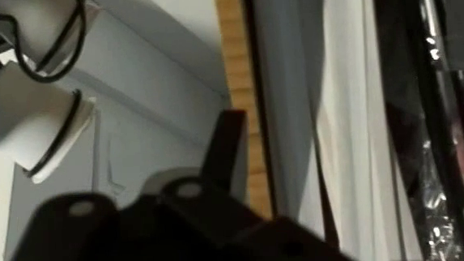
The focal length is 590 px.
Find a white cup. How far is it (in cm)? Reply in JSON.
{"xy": [17, 115], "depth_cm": 27.1}
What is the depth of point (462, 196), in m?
0.251
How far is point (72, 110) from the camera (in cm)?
28.4
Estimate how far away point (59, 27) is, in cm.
29.6
